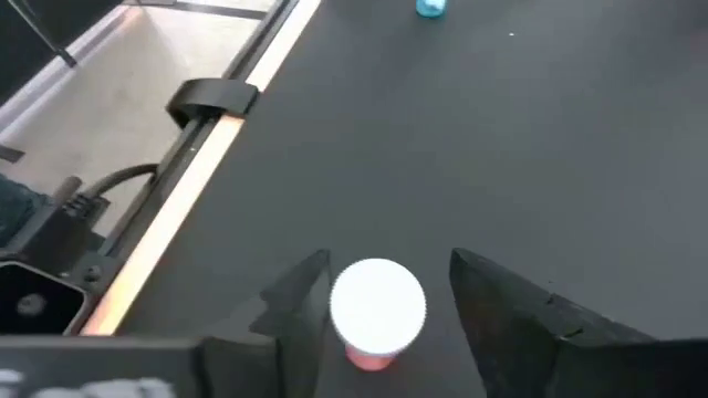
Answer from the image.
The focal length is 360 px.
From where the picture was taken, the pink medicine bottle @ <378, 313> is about 9.5 centimetres away.
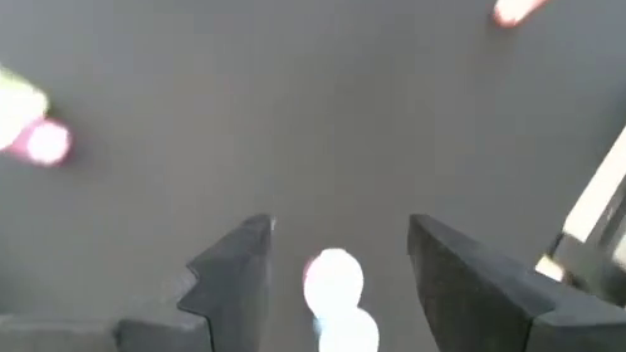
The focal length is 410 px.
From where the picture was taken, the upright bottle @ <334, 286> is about 19.3 centimetres away.
